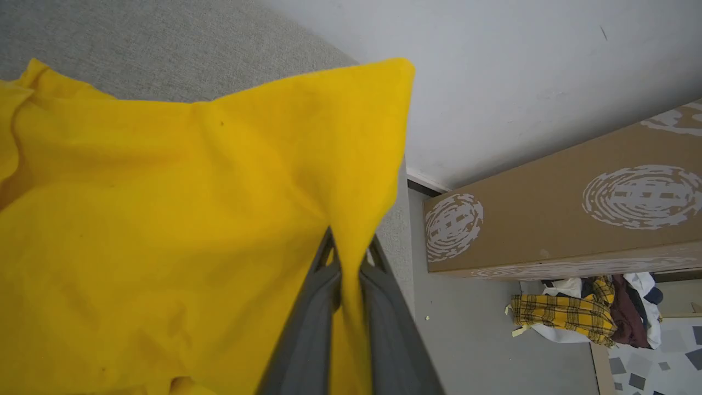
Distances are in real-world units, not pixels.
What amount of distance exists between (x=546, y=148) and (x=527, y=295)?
588 millimetres

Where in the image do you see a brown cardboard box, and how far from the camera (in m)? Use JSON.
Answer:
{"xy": [576, 208], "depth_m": 0.527}

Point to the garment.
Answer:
(164, 219)

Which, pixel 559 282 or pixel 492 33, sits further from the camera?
pixel 559 282

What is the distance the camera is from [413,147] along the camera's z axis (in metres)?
0.747

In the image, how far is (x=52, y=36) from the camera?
0.525ft

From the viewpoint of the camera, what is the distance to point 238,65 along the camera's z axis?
0.788ft

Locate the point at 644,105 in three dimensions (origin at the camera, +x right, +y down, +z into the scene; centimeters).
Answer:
(63.1, -19.5, 54.5)

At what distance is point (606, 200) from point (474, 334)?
0.556 m

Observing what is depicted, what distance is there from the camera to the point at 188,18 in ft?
0.742

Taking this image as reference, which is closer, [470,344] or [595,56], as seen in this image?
[595,56]

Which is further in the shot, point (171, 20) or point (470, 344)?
point (470, 344)

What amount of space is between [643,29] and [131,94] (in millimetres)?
689

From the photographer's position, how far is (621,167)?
1.591 feet

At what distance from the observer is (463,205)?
2.637ft

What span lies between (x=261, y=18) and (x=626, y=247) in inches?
25.60

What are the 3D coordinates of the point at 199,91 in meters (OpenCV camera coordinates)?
(-0.117, -0.081, 0.209)

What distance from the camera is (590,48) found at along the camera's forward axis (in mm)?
442

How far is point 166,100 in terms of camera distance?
191 mm
